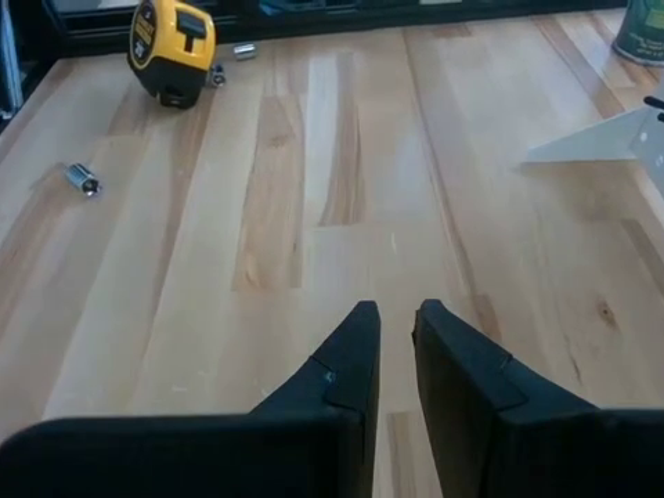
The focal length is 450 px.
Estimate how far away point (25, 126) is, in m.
0.40
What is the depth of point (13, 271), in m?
0.29
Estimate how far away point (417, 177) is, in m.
0.33
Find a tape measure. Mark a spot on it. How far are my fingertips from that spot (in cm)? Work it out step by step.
Where the fingertips would meet: pixel (414, 323), depth ~ 10.9 cm
Tape measure: pixel (172, 26), depth ~ 36.2 cm
Forward = object depth - fingertip depth = 36.2 - 10.9 = 25.3 cm
Right of the fingertips ~ -17.1 cm
Down from the fingertips ~ -19.6 cm
Total distance = sqrt(forward**2 + right**2 + down**2) = sqrt(25.3**2 + (-17.1)**2 + (-19.6)**2) = 36.3 cm
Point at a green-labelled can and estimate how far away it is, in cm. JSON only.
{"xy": [657, 22], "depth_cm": 38.3}
